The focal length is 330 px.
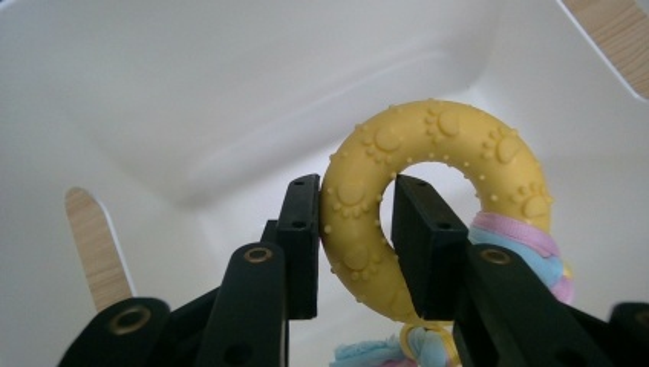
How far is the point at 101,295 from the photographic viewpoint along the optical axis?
23.3 centimetres

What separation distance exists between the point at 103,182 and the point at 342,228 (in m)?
0.14

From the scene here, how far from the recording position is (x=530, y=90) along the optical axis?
21.3 centimetres

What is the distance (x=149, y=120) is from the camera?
0.18m

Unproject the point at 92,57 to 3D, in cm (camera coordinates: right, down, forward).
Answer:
(-9.7, -5.3, 13.8)

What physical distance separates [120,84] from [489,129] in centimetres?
15.9

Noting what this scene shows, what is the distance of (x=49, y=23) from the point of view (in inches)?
4.68

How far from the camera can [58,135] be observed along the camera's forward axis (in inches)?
5.57

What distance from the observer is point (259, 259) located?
69 mm

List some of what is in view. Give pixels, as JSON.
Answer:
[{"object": "rubber ring toy", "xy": [429, 162]}]

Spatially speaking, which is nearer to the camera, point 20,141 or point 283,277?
point 283,277

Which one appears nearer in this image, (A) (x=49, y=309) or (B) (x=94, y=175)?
(A) (x=49, y=309)

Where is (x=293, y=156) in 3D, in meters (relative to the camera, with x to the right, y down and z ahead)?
(-0.023, -0.020, 0.243)

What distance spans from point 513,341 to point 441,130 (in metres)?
0.05

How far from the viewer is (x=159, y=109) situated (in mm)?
183

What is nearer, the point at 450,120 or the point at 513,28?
the point at 450,120

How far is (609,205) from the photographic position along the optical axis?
20.0 centimetres

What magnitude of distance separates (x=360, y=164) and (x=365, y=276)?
30mm
